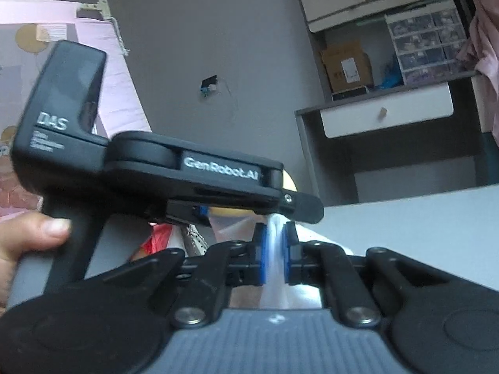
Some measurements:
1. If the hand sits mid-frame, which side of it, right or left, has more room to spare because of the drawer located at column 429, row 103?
left
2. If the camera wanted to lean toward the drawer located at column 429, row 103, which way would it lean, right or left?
right
